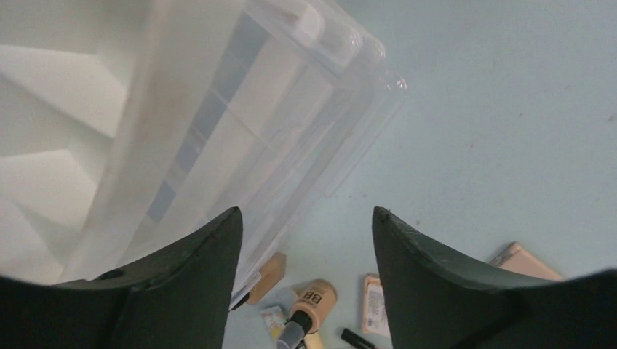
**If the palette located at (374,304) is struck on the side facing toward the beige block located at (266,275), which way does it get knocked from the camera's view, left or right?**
right

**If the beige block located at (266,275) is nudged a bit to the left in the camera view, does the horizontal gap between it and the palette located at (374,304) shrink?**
no

